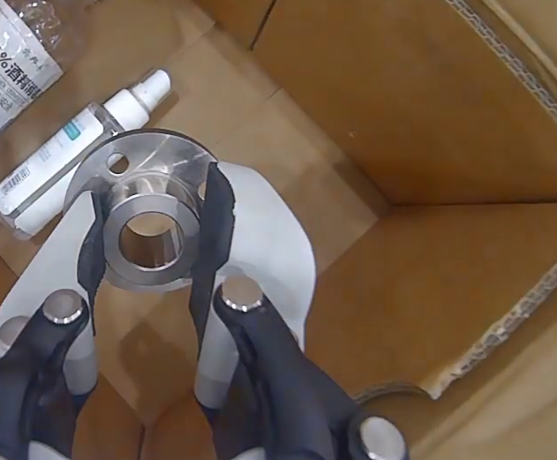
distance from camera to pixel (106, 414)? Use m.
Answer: 0.234 m
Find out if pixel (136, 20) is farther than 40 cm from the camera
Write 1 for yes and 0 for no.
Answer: 0
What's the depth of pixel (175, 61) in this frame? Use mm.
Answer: 267 mm
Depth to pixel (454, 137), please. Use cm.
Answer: 20.1 cm
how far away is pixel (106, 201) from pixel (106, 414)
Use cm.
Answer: 17.3 cm
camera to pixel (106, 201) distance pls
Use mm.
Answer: 116 mm
